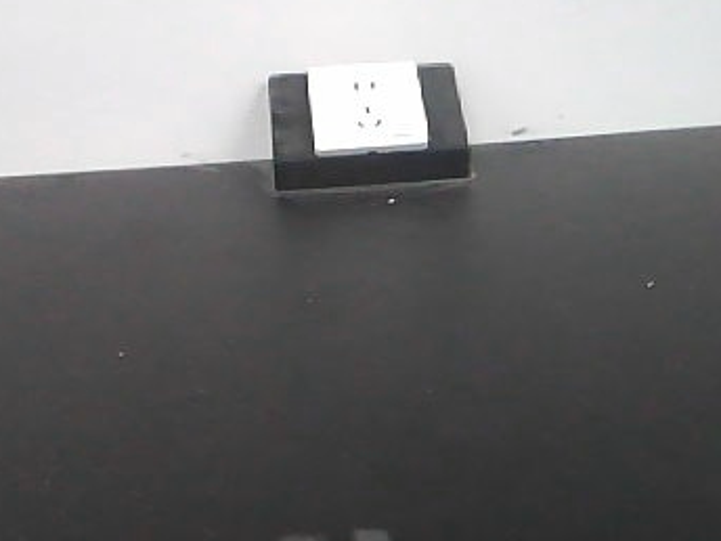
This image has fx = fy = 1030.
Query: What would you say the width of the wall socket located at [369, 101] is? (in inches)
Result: Roughly 3.4 in.
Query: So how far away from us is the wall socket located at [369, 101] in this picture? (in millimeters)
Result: 776 mm.
